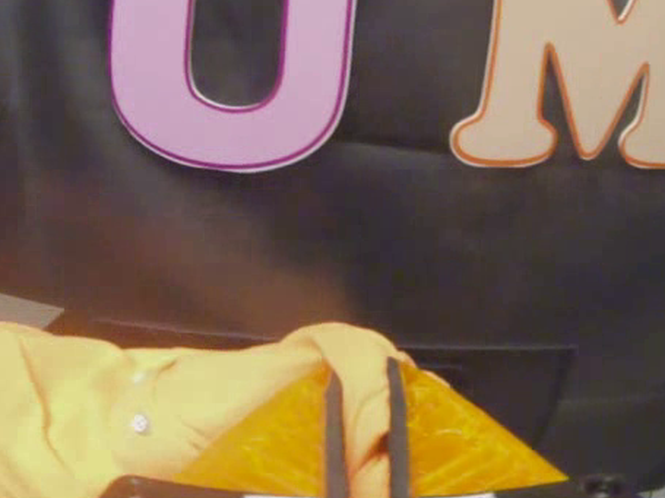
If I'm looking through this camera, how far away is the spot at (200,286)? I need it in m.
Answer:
approximately 0.543 metres
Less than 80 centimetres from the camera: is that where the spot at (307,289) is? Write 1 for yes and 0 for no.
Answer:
1
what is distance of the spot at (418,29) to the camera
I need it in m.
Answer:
approximately 0.382 metres
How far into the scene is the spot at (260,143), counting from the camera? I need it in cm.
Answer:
approximately 44.9 centimetres
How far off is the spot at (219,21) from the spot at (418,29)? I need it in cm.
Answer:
approximately 19.2 centimetres
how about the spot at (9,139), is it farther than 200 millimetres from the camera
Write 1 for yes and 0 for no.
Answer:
1
